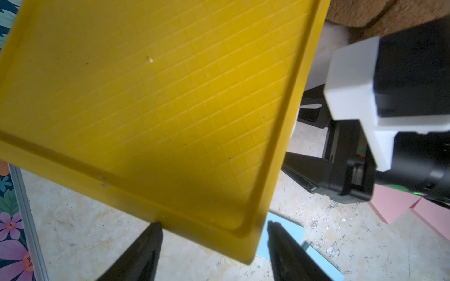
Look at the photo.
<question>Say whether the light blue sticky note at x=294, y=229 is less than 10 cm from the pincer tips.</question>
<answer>no</answer>
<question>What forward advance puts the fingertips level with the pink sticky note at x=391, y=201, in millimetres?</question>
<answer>153</answer>
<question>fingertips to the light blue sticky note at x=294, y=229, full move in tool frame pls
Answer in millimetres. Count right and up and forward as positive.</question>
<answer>(147, -187, 133)</answer>
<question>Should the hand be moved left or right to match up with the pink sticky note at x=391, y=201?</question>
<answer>right</answer>
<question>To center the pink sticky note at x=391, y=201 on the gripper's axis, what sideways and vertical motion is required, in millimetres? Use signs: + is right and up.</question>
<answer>(328, -139)</answer>
